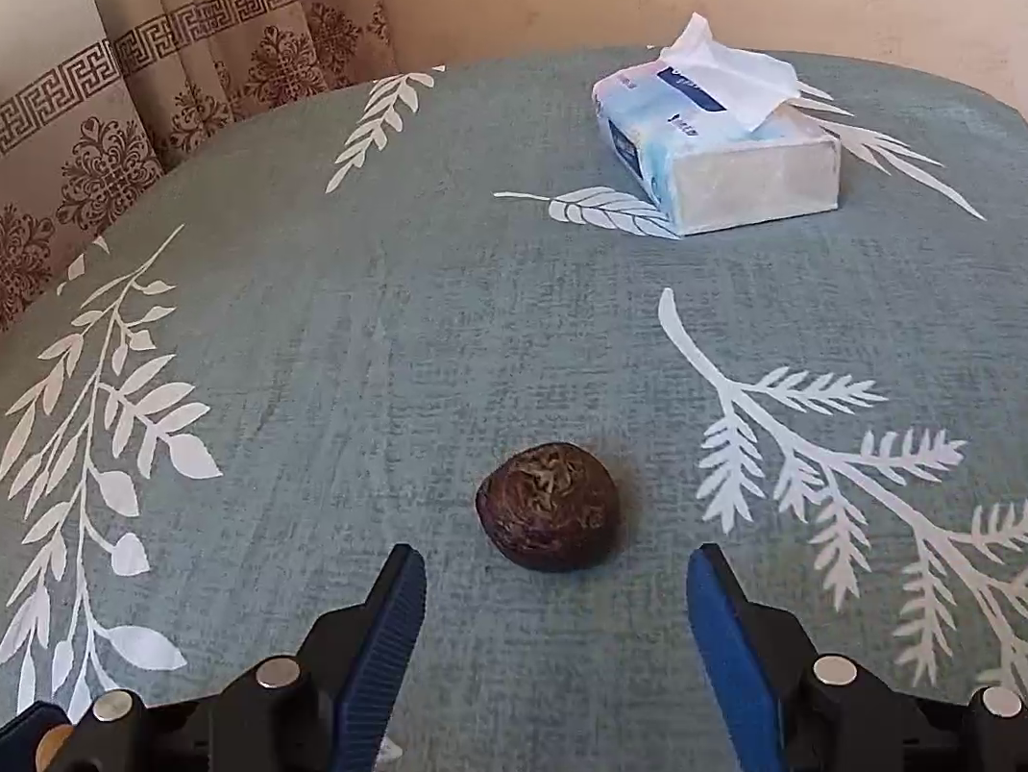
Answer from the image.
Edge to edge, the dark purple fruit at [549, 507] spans 3.8 cm.
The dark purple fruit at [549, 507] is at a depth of 15.6 cm.
